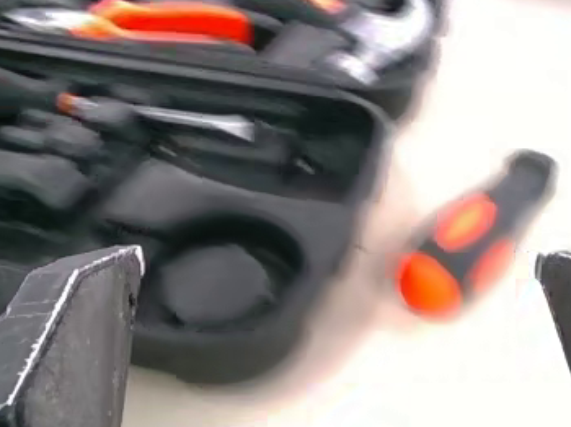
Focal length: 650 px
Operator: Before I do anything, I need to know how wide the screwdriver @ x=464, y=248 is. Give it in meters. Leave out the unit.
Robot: 0.03
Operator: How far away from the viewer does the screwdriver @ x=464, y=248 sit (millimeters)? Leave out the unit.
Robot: 209
